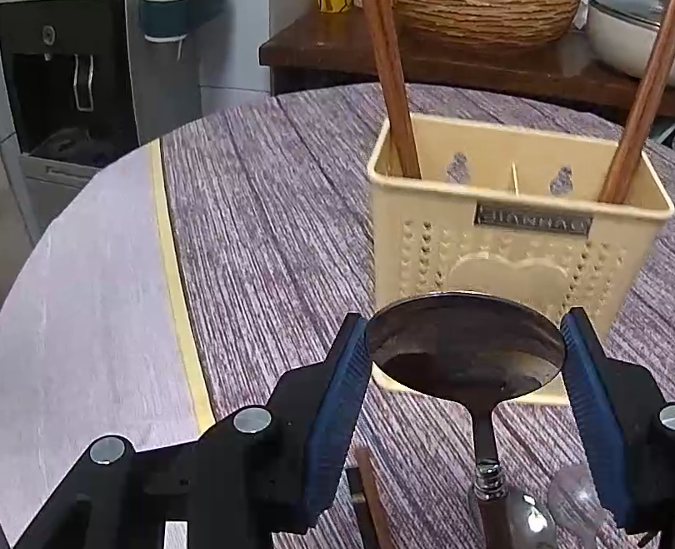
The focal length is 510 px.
> If I'm looking through this camera, how far away is the metal spoon at 531,528?
[A] 87 mm
[B] 53 mm
[C] 140 mm
[D] 228 mm
D
> please estimate depth for the cream utensil basket at 517,232
[A] 216 mm
[B] 393 mm
[C] 118 mm
A
> Next: the purple striped cloth at 264,232 or the wooden-handled metal ladle at 467,345, which is closer to the camera?
[A] the wooden-handled metal ladle
[B] the purple striped cloth
A
> How far away from the viewer does point 429,140 sit?
[A] 266 mm
[B] 165 mm
A
> Estimate the camera's range to point 197,458.
[A] 78 mm
[B] 142 mm
[C] 467 mm
[D] 257 mm
A
